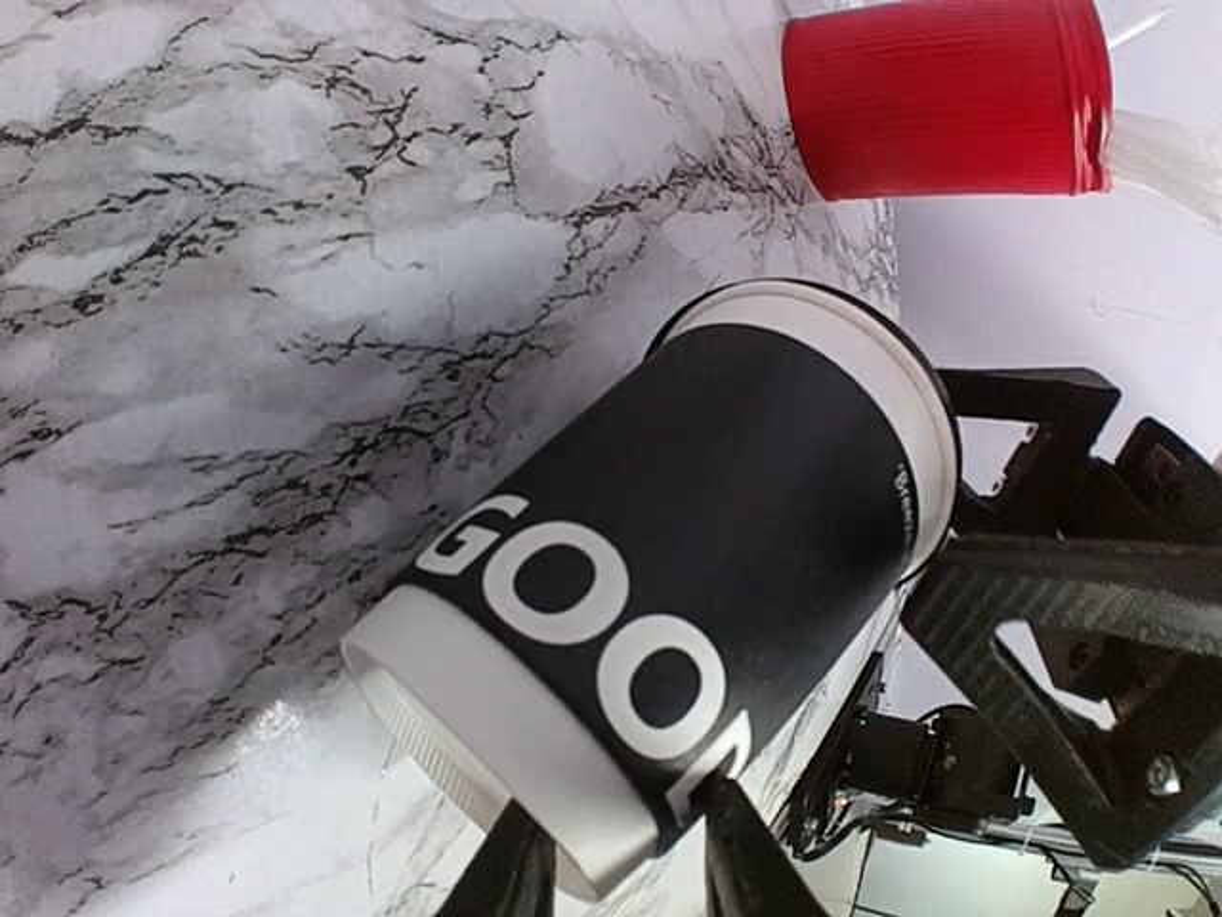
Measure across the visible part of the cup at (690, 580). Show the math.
Real size ≈ 5.9 cm
Edge pixels: (552, 442), (806, 696)
Size in pixels = √((806 − 552)² + (696 − 442)²) = 359 px
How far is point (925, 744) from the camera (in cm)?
40.2
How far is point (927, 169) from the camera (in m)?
0.260
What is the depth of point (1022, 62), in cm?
20.1
